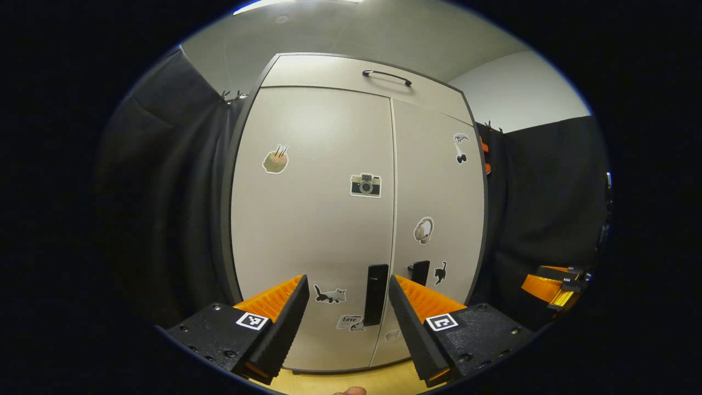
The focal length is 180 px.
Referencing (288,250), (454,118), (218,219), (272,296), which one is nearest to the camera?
(272,296)

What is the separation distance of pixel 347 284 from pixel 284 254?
98mm

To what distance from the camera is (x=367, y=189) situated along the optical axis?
23.7 centimetres

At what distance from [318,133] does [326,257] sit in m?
0.19

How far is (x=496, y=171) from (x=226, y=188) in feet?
3.45

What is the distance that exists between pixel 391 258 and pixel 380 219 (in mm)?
68

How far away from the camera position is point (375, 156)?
24.3 cm

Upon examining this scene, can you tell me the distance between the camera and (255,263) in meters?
0.20

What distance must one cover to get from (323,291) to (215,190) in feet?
2.12

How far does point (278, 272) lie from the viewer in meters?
0.20

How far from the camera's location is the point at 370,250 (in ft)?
0.76

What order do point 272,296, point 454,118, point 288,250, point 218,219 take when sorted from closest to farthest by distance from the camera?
point 272,296
point 288,250
point 454,118
point 218,219

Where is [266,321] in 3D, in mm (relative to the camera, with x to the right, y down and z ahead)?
(-44, 73, 63)

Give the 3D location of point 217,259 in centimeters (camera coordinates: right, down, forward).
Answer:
(-54.3, 27.4, 52.5)

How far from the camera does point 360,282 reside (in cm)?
22.4

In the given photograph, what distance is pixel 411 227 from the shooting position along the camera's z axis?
24.7 centimetres

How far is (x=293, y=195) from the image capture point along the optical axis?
21.7 centimetres

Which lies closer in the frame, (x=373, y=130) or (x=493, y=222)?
(x=373, y=130)

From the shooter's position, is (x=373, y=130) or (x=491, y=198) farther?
(x=491, y=198)

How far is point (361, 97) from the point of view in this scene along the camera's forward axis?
0.812ft

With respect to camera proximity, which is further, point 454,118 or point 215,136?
point 215,136

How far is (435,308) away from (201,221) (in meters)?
0.80

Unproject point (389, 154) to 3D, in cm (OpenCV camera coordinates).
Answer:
(5.8, -7.6, 24.8)
